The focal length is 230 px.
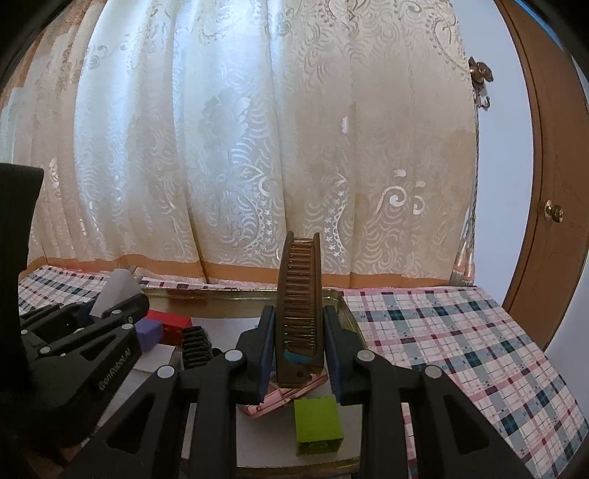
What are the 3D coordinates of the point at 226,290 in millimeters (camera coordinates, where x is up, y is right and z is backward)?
(-45, -86, -264)

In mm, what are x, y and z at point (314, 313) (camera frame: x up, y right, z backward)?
(-29, 9, -110)

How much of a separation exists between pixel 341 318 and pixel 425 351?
0.118 metres

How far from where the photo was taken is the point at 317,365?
0.094 meters

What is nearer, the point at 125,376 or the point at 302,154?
the point at 125,376

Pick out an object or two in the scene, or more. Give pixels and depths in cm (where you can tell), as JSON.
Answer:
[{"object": "brown comb", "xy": [300, 295], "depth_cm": 11.8}, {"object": "door", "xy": [545, 192]}]

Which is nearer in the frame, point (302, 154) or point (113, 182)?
point (302, 154)

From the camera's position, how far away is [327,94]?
243 mm

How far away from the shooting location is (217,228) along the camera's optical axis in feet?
1.099

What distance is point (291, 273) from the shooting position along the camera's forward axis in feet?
0.422

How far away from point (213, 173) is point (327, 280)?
24.1 centimetres

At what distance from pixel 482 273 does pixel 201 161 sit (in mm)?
616

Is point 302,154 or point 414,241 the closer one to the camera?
point 302,154

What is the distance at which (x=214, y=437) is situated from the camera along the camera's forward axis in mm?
40

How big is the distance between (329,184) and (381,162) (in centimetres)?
7.9

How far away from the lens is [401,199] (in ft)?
0.955

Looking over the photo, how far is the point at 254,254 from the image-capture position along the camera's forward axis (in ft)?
1.140

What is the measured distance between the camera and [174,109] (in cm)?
25.1
